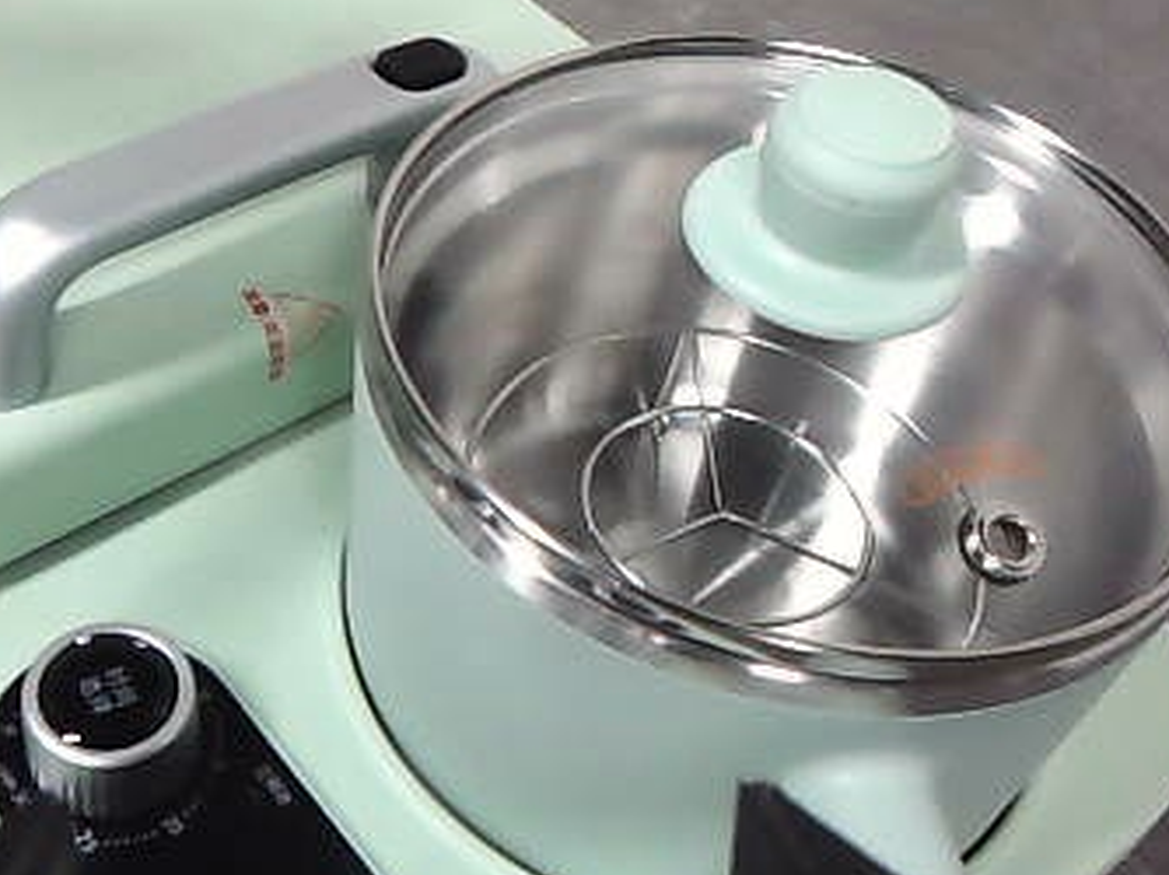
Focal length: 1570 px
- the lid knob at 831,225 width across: 4 cm
